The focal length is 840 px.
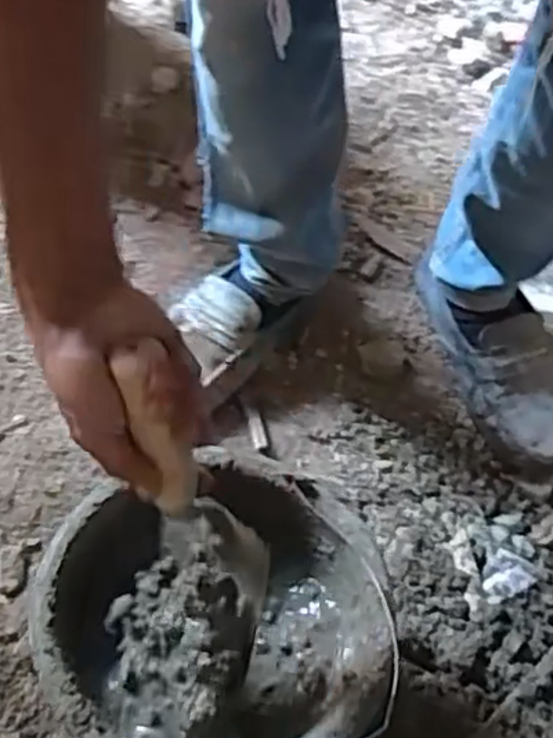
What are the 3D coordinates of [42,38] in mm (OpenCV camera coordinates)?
(-103, -144, 386)

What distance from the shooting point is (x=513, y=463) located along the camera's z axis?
0.812 metres

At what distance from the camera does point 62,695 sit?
20.89 inches

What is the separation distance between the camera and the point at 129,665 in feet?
1.888

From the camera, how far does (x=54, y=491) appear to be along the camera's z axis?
77.3 centimetres

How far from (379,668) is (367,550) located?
85 millimetres

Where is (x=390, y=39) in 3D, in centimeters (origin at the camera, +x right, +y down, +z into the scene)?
(14.7, -42.5, 117.7)

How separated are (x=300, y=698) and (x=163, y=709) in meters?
0.101

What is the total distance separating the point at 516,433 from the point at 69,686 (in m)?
0.475

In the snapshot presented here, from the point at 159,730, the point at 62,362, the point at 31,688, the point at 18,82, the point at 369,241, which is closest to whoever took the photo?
the point at 18,82

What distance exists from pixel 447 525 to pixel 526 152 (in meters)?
0.329

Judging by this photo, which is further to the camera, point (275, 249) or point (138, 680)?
point (275, 249)

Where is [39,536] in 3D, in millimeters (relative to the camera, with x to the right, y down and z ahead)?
(-217, 154, 750)

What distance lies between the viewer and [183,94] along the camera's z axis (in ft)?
3.214

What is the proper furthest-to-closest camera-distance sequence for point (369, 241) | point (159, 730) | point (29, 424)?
point (369, 241) → point (29, 424) → point (159, 730)

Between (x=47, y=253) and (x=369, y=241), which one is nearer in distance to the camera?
(x=47, y=253)

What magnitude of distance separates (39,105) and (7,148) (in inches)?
0.95

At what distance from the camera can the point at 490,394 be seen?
32.12 inches

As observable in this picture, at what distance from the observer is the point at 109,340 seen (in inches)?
17.45

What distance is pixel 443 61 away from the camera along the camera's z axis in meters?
1.113

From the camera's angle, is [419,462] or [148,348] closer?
[148,348]

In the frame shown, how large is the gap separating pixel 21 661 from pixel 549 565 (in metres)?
0.466

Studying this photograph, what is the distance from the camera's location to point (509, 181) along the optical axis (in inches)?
27.42
